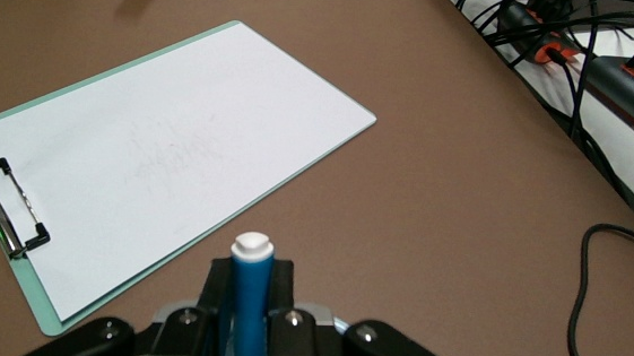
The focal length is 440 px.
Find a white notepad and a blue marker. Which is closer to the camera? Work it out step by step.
White notepad: at (138, 158), depth ~ 36.2 cm
Blue marker: at (251, 249), depth ~ 14.2 cm
Comparison: 14.2 < 36.2
Answer: blue marker
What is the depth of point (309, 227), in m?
0.33
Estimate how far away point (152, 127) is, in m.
0.39
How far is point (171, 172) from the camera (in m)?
0.35
